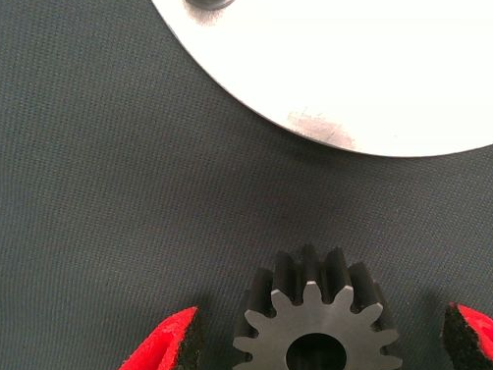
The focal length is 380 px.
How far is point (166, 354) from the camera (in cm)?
7.9
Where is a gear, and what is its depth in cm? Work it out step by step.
Position in the image: (303, 364)
Opposite edges: (233, 369), (383, 308)
Size in pixels = sqrt((383 - 233)^2 + (369 - 308)^2) = 162 px
True size ≈ 4.1 cm
Distance from the camera = focal length * true size / size in pixels = 380 * 4.1 / 162 = 9.6 cm
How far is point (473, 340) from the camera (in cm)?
8.4
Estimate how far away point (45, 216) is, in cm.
11.3
